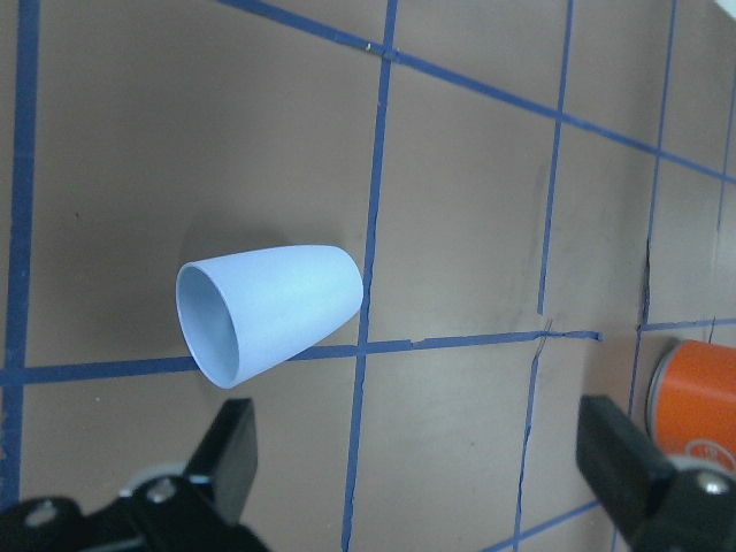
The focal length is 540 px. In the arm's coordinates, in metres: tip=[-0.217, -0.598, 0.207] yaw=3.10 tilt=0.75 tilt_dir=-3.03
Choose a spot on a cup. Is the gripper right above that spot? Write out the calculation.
Cup: at (254, 307)
Spot straight below the gripper: (149, 310)
Gap right in the picture ~ 0.032 m
Gap up in the picture ~ 0.006 m
Picture right, in the arm's axes = (cos(yaw), sin(yaw)) = (cos(3.10), sin(3.10)) = (-0.999, 0.042)
Picture up, in the arm's axes = (-sin(yaw), cos(yaw)) = (-0.042, -0.999)
Move = gap right * picture right + gap up * picture up = 0.032 * (-0.999, 0.042) + 0.006 * (-0.042, -0.999) = (-0.032, -0.005) m
Goal = tip + move = (-0.217, -0.598) + (-0.032, -0.005) = (-0.249, -0.603) m
Distance to move = sqrt((-0.032)**2 + (-0.005)**2) = 0.032 m
Lined up (within 0.02 m)? 0.032 >= 0.02, so no
